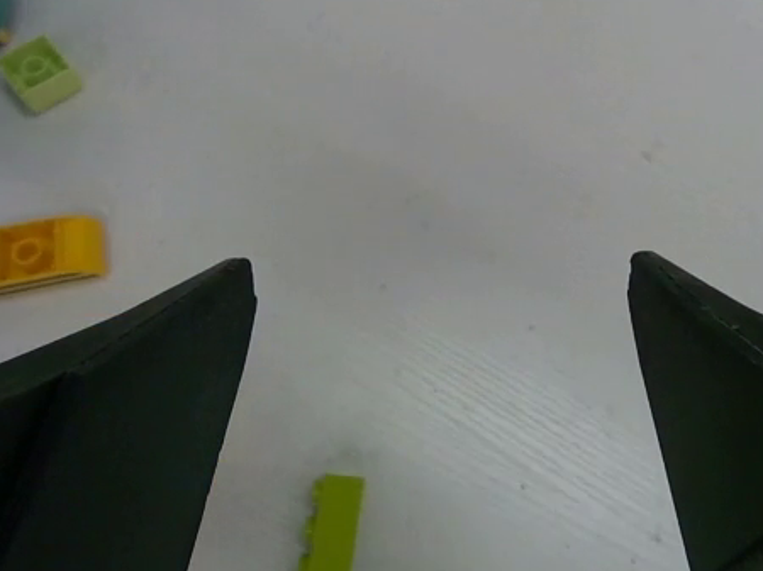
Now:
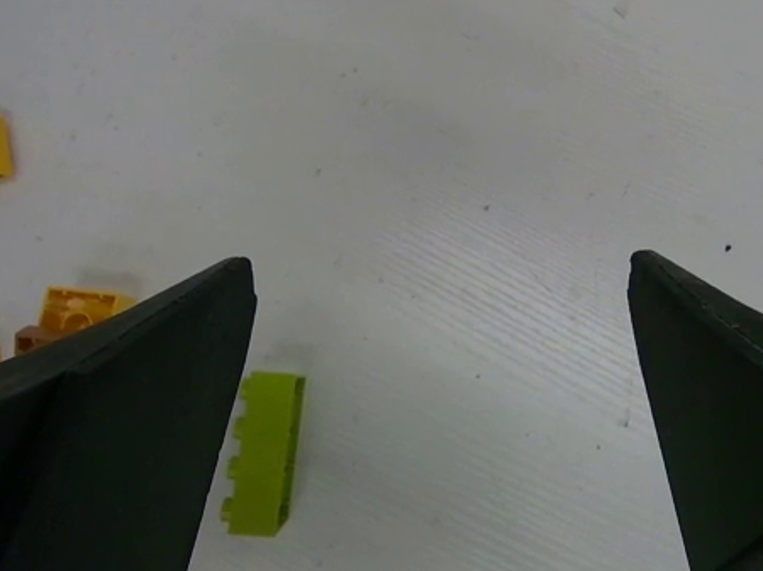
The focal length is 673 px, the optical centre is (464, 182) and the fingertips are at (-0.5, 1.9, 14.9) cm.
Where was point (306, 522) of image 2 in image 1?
out of view
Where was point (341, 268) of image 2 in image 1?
[399, 377]
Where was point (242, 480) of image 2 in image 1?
out of view
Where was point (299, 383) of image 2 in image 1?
[360, 484]
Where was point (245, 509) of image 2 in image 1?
out of view
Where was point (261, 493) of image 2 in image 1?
out of view
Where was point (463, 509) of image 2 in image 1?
out of view
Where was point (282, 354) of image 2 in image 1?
[346, 459]
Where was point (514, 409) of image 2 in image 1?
[556, 520]
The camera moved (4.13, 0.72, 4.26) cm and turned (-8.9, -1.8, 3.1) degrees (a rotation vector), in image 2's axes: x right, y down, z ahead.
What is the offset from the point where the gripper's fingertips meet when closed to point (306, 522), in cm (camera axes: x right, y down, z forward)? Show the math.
Same point in image 1: out of view, so can't triangulate
Estimated depth ≈ 29.5 cm
Right of the camera ≈ -7.0 cm
Down from the camera ≈ 15.1 cm
Offset = (right, down, depth) - fingertips = (-7.0, 15.1, 29.5) - (-0.5, 1.9, 14.9) = (-6.5, 13.2, 14.6) cm
Between the fingers? no
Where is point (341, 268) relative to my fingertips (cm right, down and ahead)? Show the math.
Same point in image 1: (399, 377)
Lens distortion: small
With the camera's turn undone = (399, 377) rotated by (8.9, 1.8, -3.1) degrees = (430, 270)
Disparity in x = 430 - 341 = 89 px
Pixels from centre = 430 - 464 = -34 px
Depth = (focal length · move right - pixels from centre · move ahead) / disparity = (673 · 4.13 - (-34) · 4.26) / 89 = (2779.49 - (-144.84)) / 89 = 2924.33 / 89 = 32.9 cm
Right of the camera = (x - centre x) · depth / focal length = (341 - 464) · 32.9 / 673 = -6.0 cm
Down from the camera = (y - centre y) · depth / focal length = (268 - 182) · 32.9 / 673 = 4.2 cm
Offset = (right, down, depth) - fingertips = (-6.0, 4.2, 32.9) - (-0.5, 1.9, 14.9) = (-5.5, 2.3, 18.0) cm
Between the fingers? no
